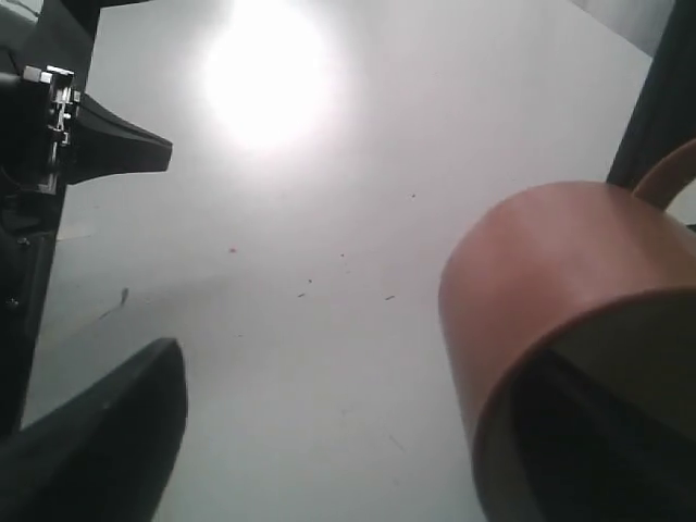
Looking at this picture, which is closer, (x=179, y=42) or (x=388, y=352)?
(x=388, y=352)

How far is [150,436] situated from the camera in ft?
0.326

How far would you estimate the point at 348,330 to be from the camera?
16.96 inches

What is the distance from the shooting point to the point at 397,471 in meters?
0.350

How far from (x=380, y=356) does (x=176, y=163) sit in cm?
33.7

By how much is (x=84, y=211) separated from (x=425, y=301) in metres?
0.359

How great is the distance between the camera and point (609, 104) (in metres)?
0.646

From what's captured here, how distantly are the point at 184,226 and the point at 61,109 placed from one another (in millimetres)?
194

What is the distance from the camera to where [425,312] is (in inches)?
17.30

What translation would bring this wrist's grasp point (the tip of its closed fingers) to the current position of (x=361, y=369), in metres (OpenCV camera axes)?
(0.010, 0.065, 0.285)

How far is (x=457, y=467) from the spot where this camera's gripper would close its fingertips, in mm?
266

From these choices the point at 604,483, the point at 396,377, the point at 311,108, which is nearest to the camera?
the point at 604,483

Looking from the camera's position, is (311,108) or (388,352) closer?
(388,352)

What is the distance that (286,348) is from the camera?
0.421m

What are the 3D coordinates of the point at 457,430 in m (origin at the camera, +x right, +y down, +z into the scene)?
(0.075, 0.130, 0.368)

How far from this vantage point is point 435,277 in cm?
46.5

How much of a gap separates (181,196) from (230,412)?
26.1cm

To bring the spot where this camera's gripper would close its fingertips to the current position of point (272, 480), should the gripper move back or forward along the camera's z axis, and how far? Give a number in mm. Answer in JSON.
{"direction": "forward", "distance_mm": 230}

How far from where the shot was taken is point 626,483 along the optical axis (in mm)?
78

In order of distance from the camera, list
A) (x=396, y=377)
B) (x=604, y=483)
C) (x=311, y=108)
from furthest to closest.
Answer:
(x=311, y=108)
(x=396, y=377)
(x=604, y=483)

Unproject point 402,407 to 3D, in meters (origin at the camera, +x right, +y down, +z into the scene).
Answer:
(0.040, 0.119, 0.381)

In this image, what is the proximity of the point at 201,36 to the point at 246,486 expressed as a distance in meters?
0.708

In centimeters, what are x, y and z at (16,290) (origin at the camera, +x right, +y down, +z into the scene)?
(-26.5, 4.2, 43.5)

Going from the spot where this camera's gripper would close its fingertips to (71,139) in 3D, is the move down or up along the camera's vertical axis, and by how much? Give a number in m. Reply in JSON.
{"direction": "up", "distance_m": 0.099}

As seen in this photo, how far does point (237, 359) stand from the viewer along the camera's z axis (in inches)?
16.37

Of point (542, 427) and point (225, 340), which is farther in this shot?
point (225, 340)

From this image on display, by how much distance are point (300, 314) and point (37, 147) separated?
223 mm
